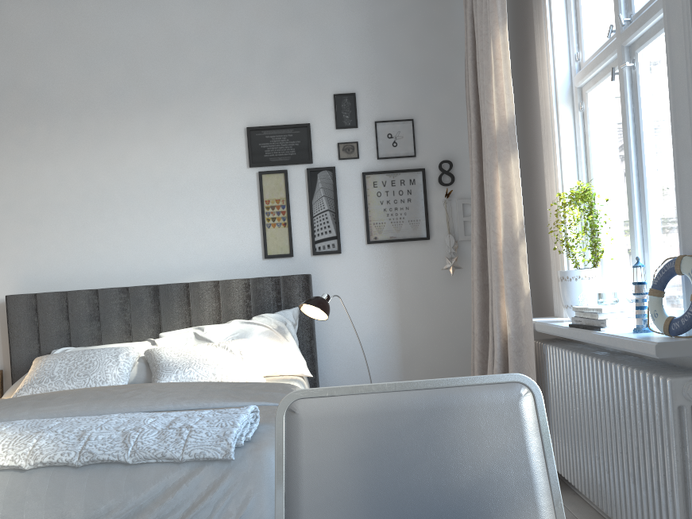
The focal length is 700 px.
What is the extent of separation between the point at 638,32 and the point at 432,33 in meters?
1.87

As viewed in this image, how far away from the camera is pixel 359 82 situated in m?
4.14

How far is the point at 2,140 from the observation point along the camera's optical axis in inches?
162

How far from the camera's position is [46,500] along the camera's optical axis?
6.05 feet

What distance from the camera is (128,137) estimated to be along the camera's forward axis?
4.12 m

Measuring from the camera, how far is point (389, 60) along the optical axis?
4.14 meters

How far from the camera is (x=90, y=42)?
4143 mm

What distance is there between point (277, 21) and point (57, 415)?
2.57 metres

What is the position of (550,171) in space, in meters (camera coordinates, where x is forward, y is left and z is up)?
(3.19, -0.93, 0.40)

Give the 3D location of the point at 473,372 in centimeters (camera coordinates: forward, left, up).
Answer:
(375, -68, -61)

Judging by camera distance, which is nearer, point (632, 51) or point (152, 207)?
point (632, 51)

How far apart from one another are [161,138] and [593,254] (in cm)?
254

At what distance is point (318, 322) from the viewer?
4079 mm

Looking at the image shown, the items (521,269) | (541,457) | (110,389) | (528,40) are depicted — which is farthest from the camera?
(528,40)

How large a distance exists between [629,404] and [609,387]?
14 cm

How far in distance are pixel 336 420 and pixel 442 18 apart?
139 inches

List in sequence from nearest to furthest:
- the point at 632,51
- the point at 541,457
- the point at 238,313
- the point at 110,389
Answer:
the point at 541,457 < the point at 632,51 < the point at 110,389 < the point at 238,313

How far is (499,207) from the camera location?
3.21 meters

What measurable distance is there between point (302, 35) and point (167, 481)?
9.72ft

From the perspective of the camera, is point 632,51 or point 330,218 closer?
point 632,51

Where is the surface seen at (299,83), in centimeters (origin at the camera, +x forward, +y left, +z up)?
(413, 26, 102)

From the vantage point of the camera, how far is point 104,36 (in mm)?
4145
